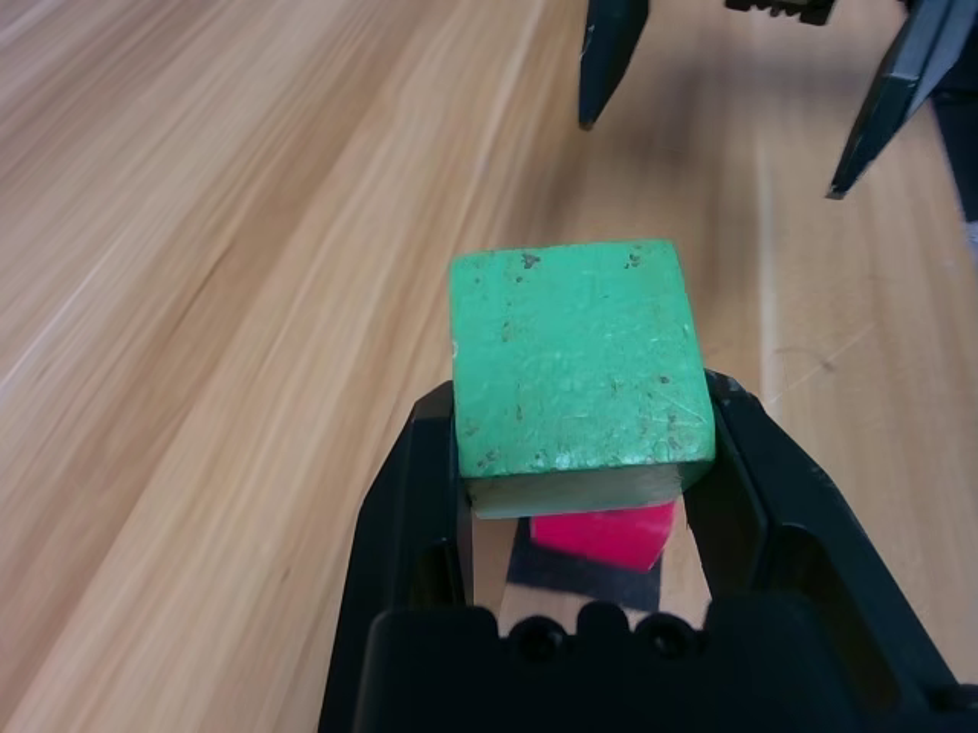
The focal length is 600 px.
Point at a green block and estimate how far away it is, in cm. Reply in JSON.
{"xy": [579, 373], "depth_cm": 9.5}
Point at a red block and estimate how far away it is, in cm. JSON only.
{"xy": [604, 538], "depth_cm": 18.1}
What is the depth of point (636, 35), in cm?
19.8
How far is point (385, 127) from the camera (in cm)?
33.5
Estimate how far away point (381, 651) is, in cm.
6.0
